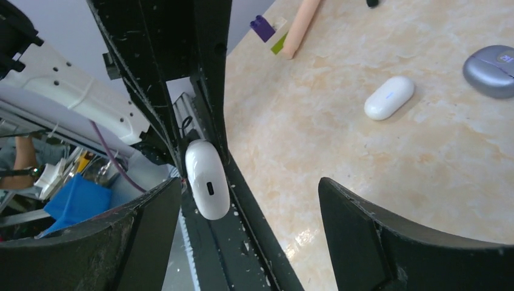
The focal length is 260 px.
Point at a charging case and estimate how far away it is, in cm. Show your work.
Pixel: (204, 166)
Edge pixels: (197, 140), (216, 219)
Size in the image = √((216 − 197)² + (219 − 140)²) = 81 px
True size ≈ 5.3 cm
Distance = focal length × true size / size in the image = 260 × 5.3 / 81 = 17.0 cm
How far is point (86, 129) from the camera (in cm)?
75.8
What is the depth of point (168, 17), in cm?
14.9
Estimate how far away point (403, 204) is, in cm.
28.8
